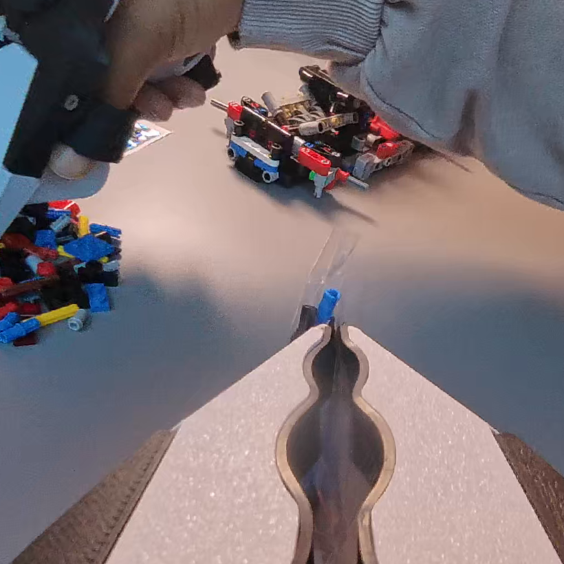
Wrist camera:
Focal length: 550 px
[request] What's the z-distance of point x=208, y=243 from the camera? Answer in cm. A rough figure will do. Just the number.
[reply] 32
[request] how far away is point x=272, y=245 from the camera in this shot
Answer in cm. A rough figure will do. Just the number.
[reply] 33
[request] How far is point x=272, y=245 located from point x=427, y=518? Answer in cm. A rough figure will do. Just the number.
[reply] 27
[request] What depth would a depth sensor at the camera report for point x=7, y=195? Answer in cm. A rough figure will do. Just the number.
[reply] 24
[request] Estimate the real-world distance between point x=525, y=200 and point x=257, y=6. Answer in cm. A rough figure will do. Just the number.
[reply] 30
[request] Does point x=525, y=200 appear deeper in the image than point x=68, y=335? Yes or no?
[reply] yes
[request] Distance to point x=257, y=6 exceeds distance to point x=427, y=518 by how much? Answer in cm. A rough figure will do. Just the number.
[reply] 18
